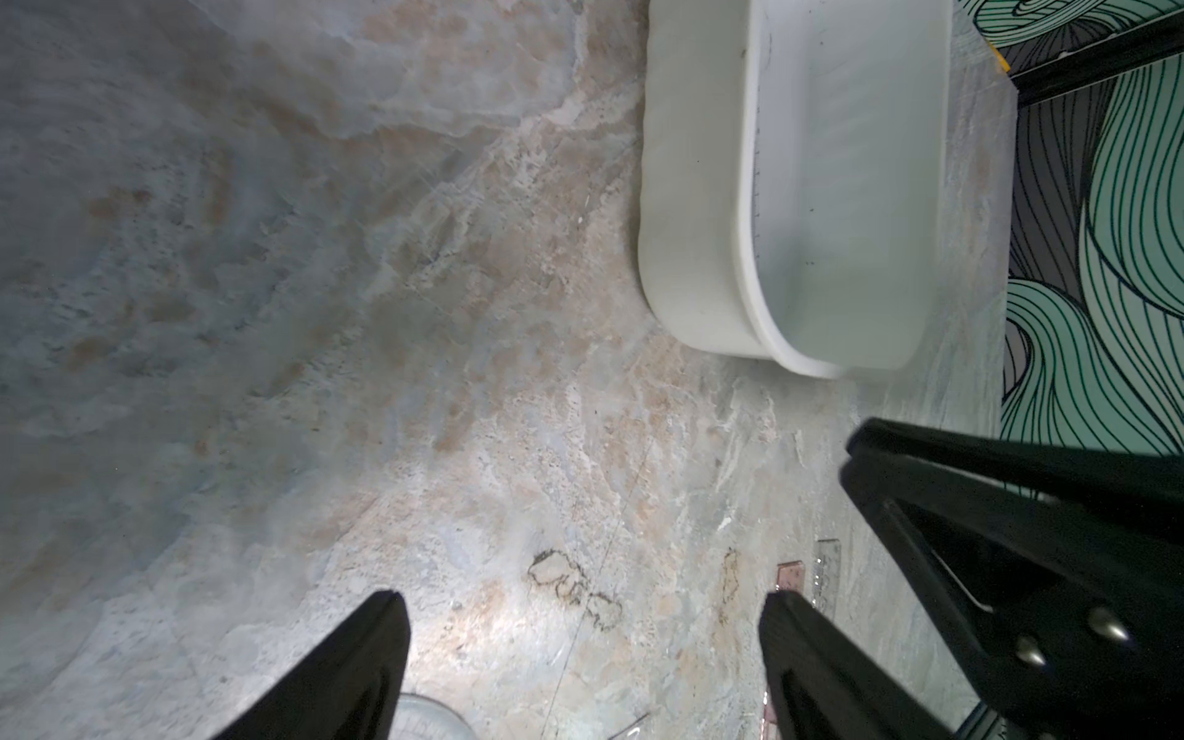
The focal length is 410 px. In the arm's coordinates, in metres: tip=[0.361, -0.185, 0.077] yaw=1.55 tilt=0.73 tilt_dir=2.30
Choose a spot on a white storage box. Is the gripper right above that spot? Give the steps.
White storage box: at (795, 94)
Going straight down, the gripper lands at: (480, 523)
Error right in the image ≈ 0.194 m
Error up in the image ≈ 0.211 m
Image right, in the arm's axes = (cos(yaw), sin(yaw)) = (cos(1.55), sin(1.55)) = (0.021, 1.000)
Image up, in the arm's axes = (-sin(yaw), cos(yaw)) = (-1.000, 0.021)
Move = error right · image right + error up · image up = 0.194 · (0.021, 1.000) + 0.211 · (-1.000, 0.021) = (-0.207, 0.198) m
Goal = tip + move = (0.361, -0.185) + (-0.207, 0.198) = (0.154, 0.013) m
Length of the move = √((-0.207)² + 0.198²) = 0.286 m
Lined up (within 0.02 m)? 0.286 ≥ 0.02, so no
